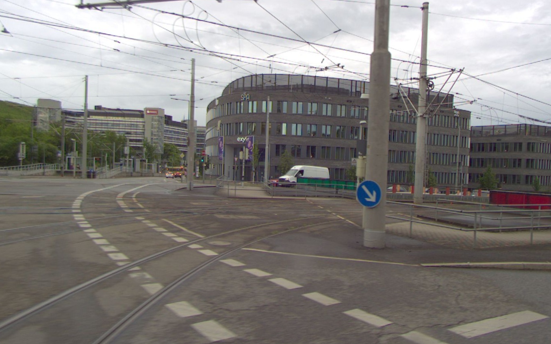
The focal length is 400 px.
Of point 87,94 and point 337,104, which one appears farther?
point 337,104

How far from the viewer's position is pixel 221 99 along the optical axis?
76.6 meters

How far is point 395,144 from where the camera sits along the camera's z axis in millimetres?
75784

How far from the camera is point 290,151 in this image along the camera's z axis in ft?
229

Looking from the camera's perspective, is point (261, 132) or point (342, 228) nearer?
point (342, 228)

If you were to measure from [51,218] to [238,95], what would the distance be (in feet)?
217

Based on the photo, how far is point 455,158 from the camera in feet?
222

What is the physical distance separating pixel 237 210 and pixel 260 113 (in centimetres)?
5839

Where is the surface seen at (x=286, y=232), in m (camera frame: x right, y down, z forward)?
(0.25, 1.27, 8.82)

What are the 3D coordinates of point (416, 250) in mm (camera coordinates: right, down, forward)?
(2728, 1458, 7789)

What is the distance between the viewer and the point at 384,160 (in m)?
8.94

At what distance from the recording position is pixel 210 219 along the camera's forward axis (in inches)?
390

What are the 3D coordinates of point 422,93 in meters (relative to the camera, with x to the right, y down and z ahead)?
(8.85, -4.57, 24.37)

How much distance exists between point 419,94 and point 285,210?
548 inches

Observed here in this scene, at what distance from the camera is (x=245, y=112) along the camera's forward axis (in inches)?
2796

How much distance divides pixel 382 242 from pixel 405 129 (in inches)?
2846

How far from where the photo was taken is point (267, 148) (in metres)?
59.2

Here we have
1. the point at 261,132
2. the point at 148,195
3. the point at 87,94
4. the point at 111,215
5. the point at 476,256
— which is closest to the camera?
the point at 476,256

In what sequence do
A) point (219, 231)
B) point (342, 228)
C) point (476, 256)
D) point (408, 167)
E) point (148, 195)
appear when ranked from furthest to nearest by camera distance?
point (408, 167), point (148, 195), point (342, 228), point (219, 231), point (476, 256)

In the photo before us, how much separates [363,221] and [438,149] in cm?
7421

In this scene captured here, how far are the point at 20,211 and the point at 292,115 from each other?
208 ft

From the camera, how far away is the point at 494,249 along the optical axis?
28.0 ft

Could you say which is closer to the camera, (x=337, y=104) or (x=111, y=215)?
(x=111, y=215)
